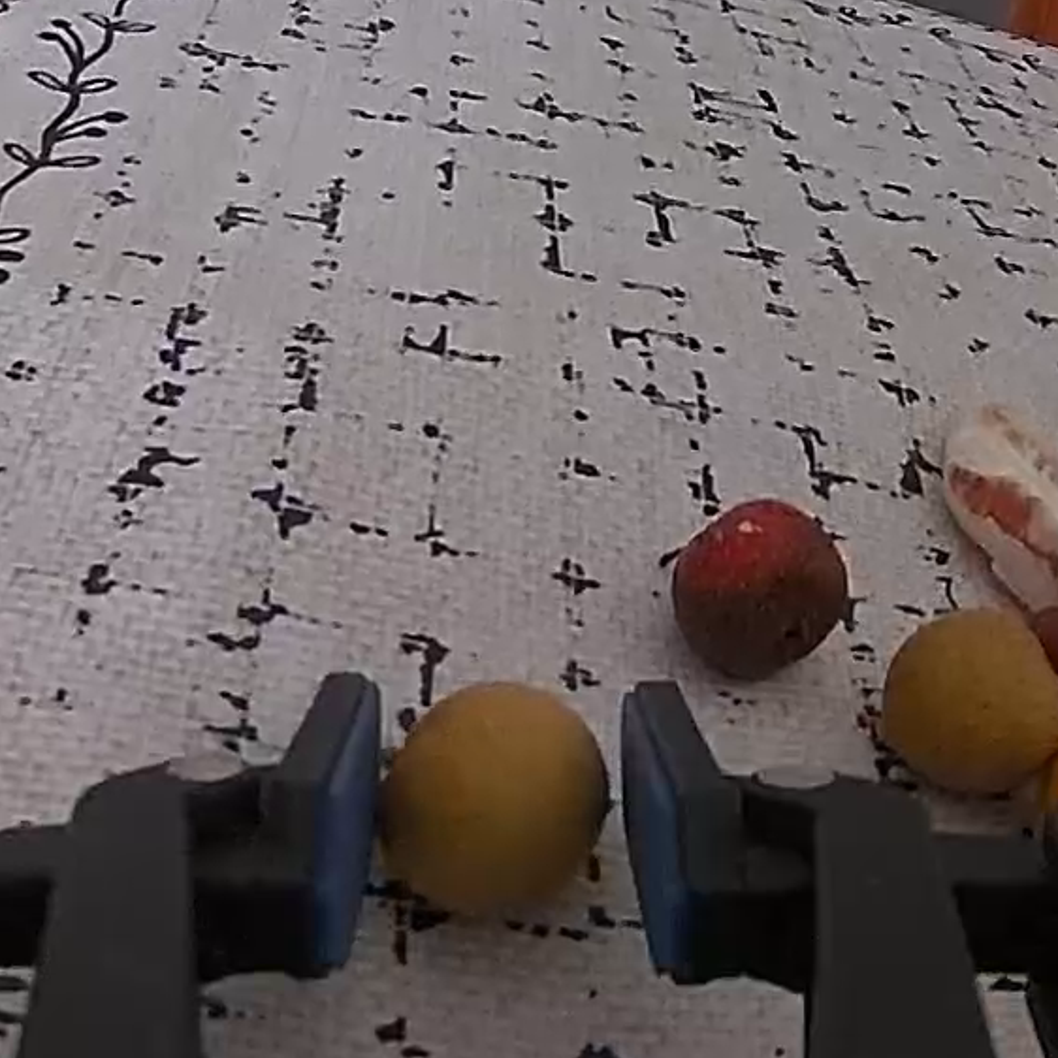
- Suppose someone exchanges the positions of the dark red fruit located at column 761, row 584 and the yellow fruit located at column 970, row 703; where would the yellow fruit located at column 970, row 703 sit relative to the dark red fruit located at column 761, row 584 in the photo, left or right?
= left
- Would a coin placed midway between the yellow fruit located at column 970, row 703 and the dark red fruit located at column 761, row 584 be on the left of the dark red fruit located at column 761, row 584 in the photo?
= no
